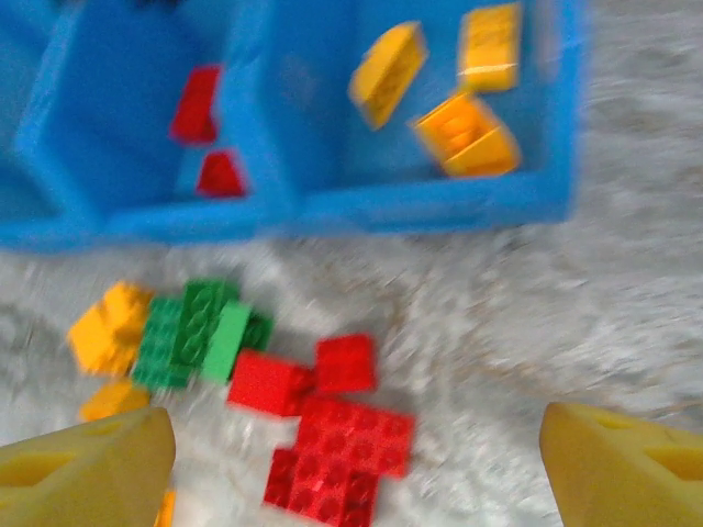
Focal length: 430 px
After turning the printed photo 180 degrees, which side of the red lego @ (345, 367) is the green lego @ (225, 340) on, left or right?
right
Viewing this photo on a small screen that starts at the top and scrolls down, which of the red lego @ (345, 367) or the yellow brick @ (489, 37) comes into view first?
the yellow brick
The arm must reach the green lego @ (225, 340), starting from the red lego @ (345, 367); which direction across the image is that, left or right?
left
